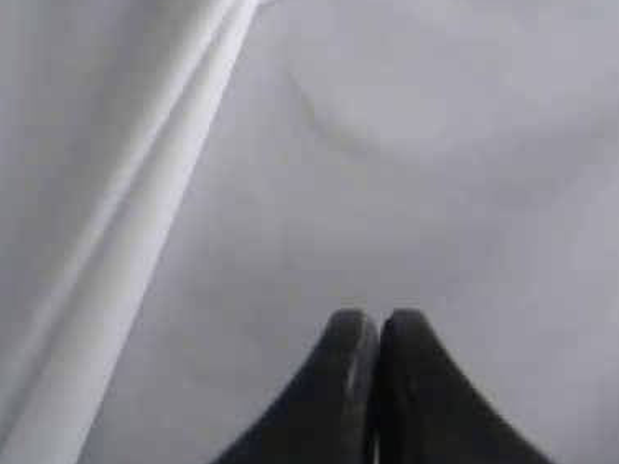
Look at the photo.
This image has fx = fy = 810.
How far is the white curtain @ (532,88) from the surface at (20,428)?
approximately 24.7 in
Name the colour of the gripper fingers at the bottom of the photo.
black or dark grey
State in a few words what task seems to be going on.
possibly handling fabric, but it's unclear
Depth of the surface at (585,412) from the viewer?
approximately 28.1 in
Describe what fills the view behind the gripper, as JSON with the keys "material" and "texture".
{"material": "pale fabric", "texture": "mostly smooth, with a long fold on the left"}
